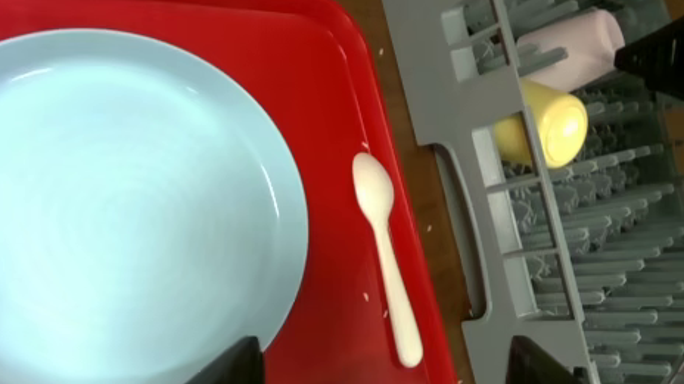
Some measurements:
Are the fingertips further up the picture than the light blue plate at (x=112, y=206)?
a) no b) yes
a)
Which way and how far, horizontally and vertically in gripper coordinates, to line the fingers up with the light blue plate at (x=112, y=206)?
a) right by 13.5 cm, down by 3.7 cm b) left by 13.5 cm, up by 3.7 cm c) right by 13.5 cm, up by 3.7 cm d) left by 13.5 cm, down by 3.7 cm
d)
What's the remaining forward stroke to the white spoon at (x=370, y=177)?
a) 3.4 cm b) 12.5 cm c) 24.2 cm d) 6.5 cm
c)
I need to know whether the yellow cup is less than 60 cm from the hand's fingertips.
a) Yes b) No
a)
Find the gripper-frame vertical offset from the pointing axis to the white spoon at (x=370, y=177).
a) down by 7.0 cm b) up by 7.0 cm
a)
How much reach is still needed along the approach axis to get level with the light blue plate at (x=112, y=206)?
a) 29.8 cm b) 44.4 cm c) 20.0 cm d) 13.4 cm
d)
